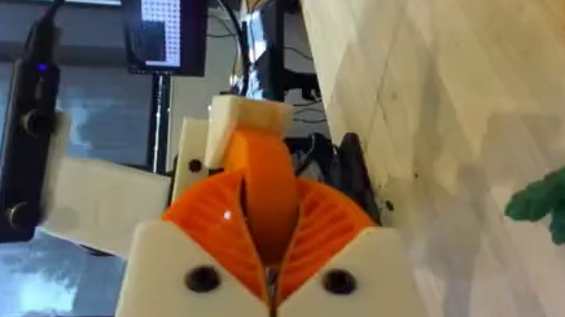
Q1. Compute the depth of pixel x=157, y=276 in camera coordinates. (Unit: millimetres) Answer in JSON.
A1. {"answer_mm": 132}

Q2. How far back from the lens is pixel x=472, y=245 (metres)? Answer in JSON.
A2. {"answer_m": 0.316}

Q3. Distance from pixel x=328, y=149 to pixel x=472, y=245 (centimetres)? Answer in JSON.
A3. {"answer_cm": 29.2}

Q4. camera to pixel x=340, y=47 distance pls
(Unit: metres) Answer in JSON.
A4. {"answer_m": 0.580}

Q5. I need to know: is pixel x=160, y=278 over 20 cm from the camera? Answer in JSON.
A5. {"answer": false}

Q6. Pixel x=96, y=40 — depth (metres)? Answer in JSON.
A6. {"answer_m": 2.787}

